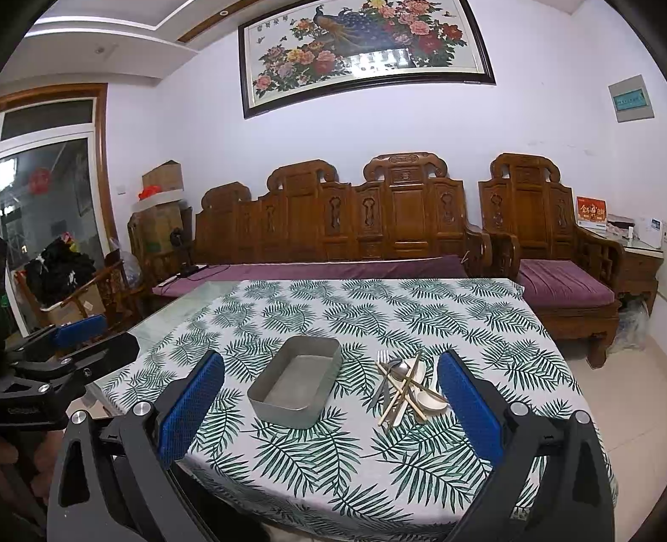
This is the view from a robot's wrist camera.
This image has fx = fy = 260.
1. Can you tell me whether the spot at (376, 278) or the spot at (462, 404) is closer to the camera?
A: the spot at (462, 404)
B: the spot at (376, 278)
A
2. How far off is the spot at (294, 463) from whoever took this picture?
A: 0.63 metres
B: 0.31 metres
B
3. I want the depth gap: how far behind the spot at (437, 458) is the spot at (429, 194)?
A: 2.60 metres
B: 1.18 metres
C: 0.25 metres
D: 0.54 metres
B
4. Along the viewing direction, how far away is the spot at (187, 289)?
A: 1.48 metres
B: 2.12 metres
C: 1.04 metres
A
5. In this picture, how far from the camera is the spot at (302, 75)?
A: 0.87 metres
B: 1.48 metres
B
